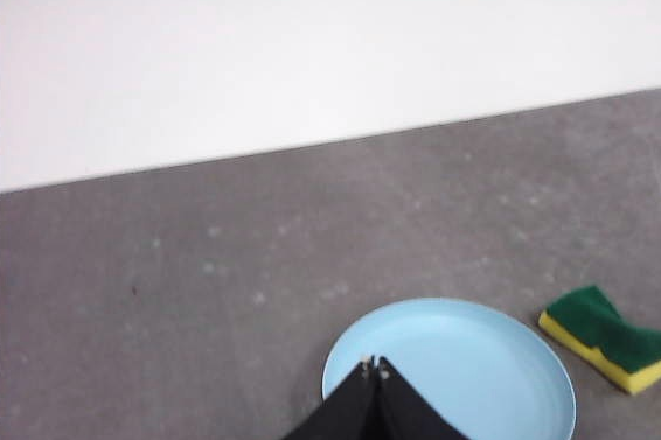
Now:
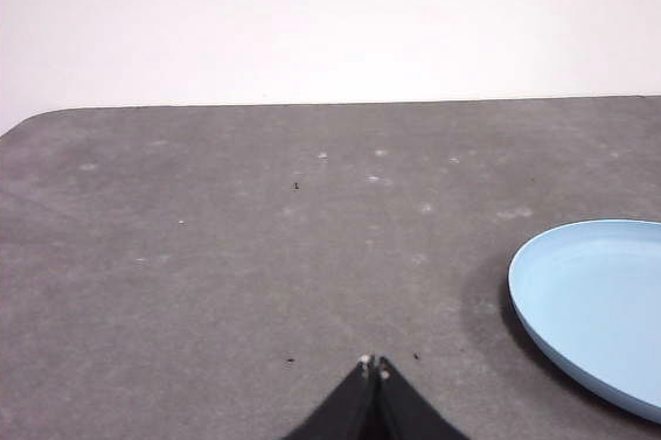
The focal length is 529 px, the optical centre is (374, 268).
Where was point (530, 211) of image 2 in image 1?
[347, 286]
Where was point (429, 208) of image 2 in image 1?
[261, 297]
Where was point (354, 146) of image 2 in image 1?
[187, 226]
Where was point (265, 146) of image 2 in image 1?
[97, 240]
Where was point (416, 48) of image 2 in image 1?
[234, 107]
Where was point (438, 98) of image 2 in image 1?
[264, 148]
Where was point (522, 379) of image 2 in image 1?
out of view
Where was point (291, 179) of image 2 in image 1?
[128, 281]
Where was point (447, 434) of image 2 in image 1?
on the gripper
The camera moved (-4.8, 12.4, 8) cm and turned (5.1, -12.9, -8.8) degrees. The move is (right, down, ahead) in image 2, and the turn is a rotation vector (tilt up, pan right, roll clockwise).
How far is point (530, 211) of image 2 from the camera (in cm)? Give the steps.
Same point in image 1: (347, 286)
Lens distortion: small
Corrected for the turn = (347, 286) rotated by (-5.1, 12.9, 8.8) degrees = (461, 339)
Parallax in y = 339 - 211 = 128 px
Pixels from centre = 339 - 268 = 71 px
Depth = (focal length * move down - pixels from centre * move ahead) / parallax = (529 * 12.4 - 71 * 8) / 128 = (6559.6 - 568) / 128 = 5991.6 / 128 = 46.8 cm
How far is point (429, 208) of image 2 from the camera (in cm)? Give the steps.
Same point in image 1: (261, 297)
Lens distortion: small
Corrected for the turn = (261, 297) rotated by (-5.1, 12.9, 8.8) degrees = (374, 335)
Parallax in y = 335 - 208 = 127 px
Pixels from centre = 335 - 268 = 67 px
Depth = (focal length * move down - pixels from centre * move ahead) / parallax = (529 * 12.4 - 67 * 8) / 127 = (6559.6 - 536) / 127 = 6023.6 / 127 = 47.4 cm
